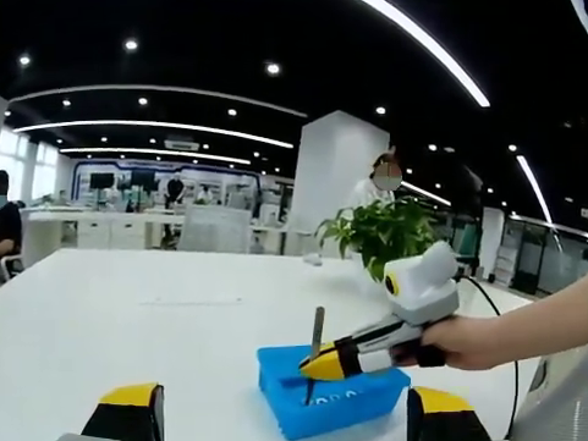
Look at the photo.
Query: What depth would a depth sensor at the camera report for point (388, 112)? Report lengths in inches.
Result: roughly 130.3 in
Query: Would you say the white table at pixel (103, 337) or the blue container at pixel (341, 408) is farther from the camera?
Result: the white table
Query: Taking depth into account, what's the distance between the blue container at pixel (341, 408) and the white table at pixel (103, 337)? Report lengths in inches.
Result: roughly 14.7 in
Query: Along the optical axis, what's the offset from point (441, 371) to point (345, 244)? Report lengths in inches.
Result: roughly 19.6 in
Query: How distant is point (345, 244) from point (294, 369)? Report lengths in inches.
Result: roughly 22.9 in
Query: Please determine whether point (91, 341) is closer to the camera than point (100, 88). Return a boolean.
Result: true
Query: In this picture, how far from the camera is point (157, 144)? Report lengths in inches.
Result: roughly 184.9 in
